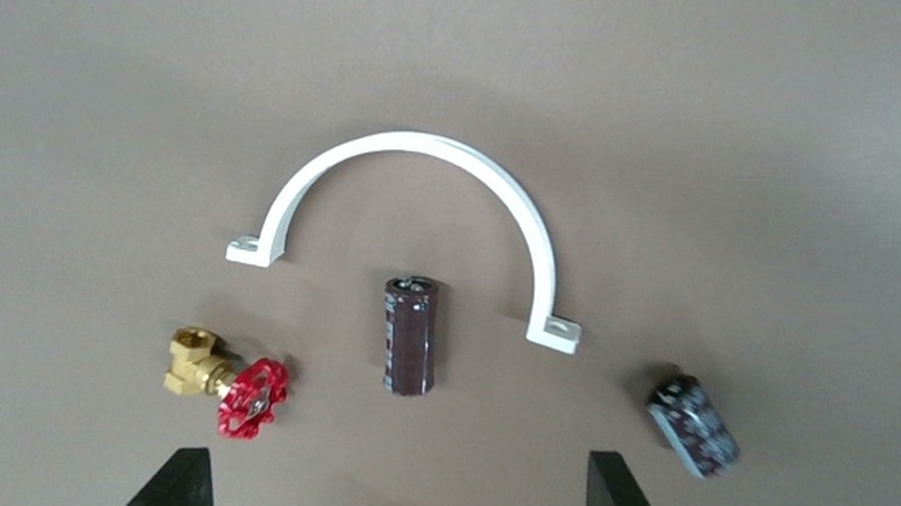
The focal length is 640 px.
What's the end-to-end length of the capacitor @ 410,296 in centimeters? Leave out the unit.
6.6
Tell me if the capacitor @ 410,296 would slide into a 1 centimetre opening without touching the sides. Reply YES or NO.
NO
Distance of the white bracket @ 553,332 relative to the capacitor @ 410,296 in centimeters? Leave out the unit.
7.8
